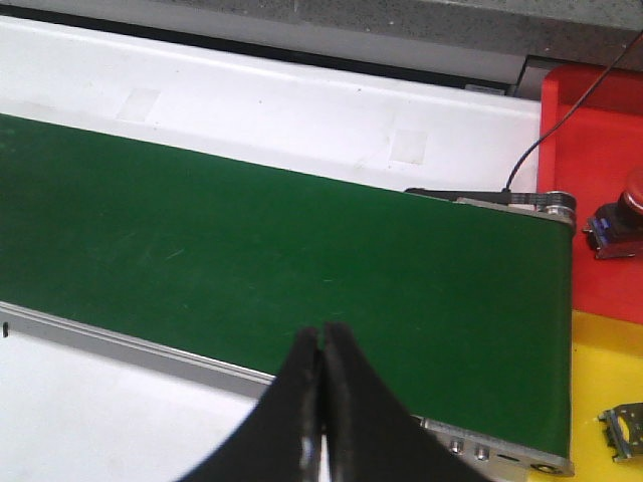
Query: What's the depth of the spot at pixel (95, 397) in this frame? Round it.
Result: 35 centimeters
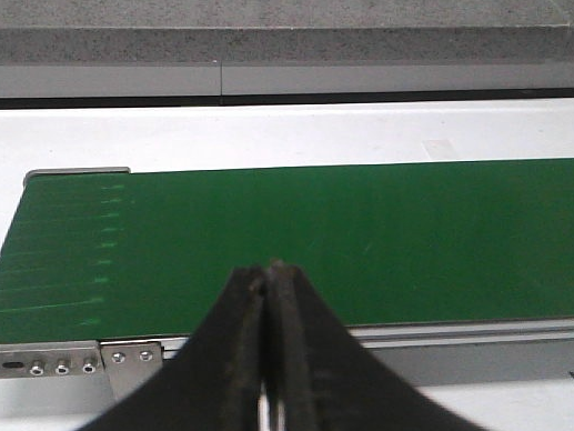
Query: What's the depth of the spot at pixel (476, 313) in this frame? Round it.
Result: 34 centimeters
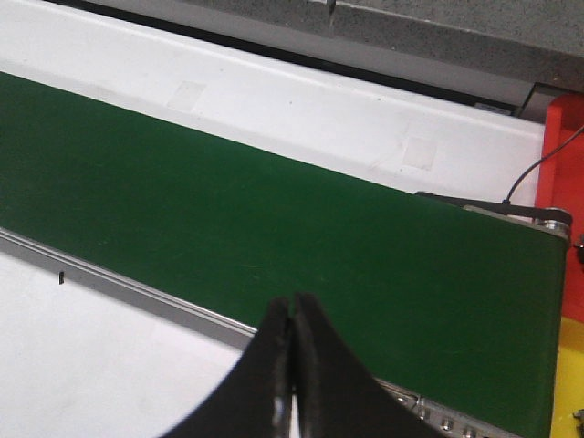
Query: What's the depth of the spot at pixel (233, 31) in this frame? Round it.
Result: 57 centimeters
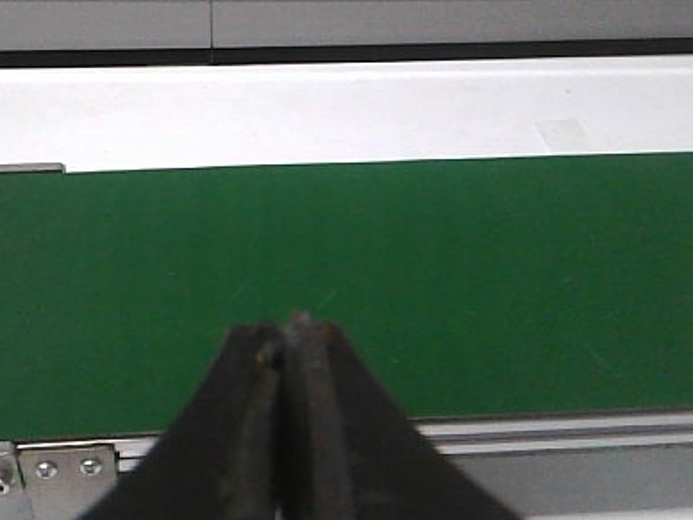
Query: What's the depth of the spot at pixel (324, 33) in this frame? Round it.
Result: 61 centimeters
